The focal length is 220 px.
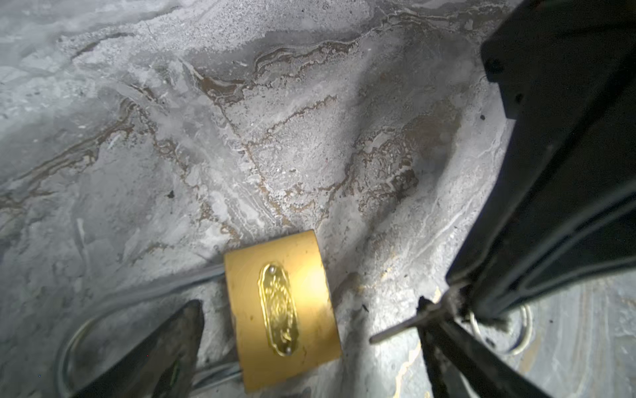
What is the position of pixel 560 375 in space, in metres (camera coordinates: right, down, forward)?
(0.140, 0.100, 0.126)

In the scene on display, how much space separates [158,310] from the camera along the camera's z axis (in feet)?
0.352

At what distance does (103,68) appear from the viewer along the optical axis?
0.142 metres

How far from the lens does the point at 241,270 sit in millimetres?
100

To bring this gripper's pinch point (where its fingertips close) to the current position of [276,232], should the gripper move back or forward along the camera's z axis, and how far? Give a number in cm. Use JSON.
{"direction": "forward", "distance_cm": 3.3}

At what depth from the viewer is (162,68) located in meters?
0.149

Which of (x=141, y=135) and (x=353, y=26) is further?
(x=353, y=26)

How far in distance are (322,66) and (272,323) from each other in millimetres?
161

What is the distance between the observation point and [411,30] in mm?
199

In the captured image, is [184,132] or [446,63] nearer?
[184,132]

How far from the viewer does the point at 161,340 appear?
0.235ft

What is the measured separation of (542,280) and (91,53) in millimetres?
250

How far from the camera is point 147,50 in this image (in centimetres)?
15.1

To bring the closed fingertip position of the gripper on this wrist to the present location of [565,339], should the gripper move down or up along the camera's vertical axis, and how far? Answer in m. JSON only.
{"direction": "down", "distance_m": 0.034}

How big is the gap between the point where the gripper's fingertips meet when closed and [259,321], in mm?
22

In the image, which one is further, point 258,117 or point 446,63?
point 446,63

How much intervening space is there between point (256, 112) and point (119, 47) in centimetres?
10.0

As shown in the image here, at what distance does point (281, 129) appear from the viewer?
14.8 centimetres

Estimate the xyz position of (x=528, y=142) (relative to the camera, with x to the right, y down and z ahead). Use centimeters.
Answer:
(6.3, -1.2, 6.5)

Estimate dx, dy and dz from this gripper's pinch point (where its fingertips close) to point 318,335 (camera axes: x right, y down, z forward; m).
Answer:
(0.003, 0.012, 0.005)

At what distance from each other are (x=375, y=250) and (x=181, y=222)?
0.111 m

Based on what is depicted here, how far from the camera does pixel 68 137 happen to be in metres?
0.126

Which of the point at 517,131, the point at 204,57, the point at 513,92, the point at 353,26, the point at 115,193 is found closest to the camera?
the point at 517,131

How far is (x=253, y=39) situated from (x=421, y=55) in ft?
0.460

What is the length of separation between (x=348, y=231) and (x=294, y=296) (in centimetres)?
4.9

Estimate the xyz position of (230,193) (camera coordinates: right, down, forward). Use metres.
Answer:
(-0.048, 0.004, 0.130)

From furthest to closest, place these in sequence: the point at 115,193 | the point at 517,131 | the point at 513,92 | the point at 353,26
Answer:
the point at 353,26, the point at 115,193, the point at 513,92, the point at 517,131
